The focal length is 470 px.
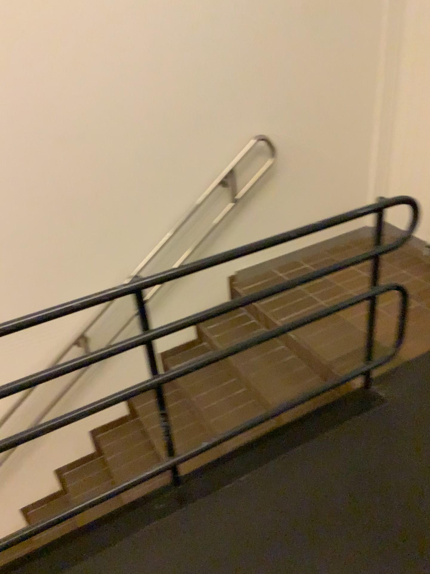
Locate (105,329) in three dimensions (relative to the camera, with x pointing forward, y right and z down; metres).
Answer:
(2.74, -0.63, 0.28)

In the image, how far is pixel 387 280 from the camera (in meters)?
2.91

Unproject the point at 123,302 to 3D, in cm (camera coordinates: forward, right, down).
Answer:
(275, -53, 13)

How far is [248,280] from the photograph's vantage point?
301 cm

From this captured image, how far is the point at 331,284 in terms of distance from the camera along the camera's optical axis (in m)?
2.80

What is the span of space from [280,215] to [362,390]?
1.31 metres

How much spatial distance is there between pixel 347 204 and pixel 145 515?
2.36m

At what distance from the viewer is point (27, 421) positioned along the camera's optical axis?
8.65 feet

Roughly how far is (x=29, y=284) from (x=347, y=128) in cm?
213

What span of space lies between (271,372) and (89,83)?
1.71 meters

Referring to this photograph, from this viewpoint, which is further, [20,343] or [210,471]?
[20,343]

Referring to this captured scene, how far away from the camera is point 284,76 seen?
2.66 m

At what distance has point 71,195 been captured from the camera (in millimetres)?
2371

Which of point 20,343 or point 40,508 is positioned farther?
point 40,508

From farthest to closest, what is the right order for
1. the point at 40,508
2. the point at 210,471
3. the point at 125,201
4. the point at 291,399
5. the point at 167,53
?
the point at 40,508 > the point at 125,201 > the point at 167,53 > the point at 291,399 > the point at 210,471

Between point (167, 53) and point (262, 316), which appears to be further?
point (262, 316)

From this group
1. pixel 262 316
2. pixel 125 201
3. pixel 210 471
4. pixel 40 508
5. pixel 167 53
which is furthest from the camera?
pixel 40 508

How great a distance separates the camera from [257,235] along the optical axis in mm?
3020

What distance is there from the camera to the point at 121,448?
294 centimetres

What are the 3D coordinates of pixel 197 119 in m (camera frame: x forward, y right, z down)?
(2.53, -0.09, -0.86)

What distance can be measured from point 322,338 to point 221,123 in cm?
129

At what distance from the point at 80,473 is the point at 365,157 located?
278 cm

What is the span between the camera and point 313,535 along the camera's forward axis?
1559mm
